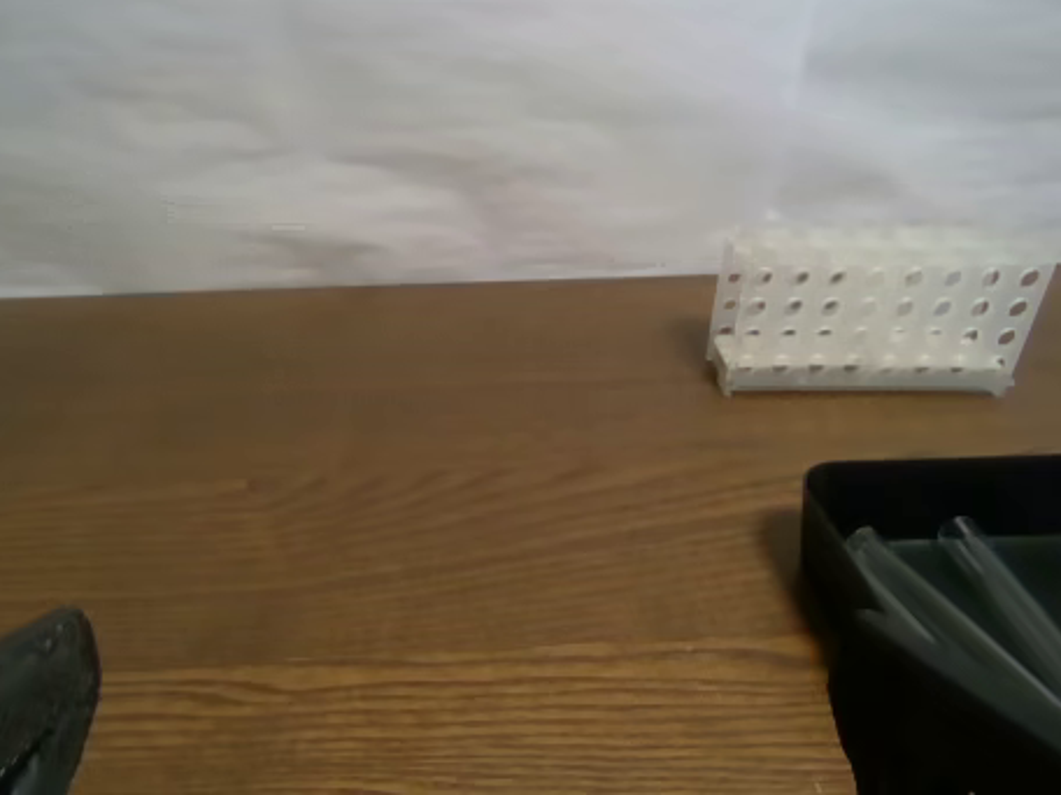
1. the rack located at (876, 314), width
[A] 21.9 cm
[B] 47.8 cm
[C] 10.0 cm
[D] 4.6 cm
[C]
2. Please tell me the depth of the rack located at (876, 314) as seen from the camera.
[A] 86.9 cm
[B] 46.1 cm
[B]
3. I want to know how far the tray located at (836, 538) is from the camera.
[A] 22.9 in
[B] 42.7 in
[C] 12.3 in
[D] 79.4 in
[C]
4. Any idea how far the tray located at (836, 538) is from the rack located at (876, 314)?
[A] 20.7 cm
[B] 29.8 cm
[A]
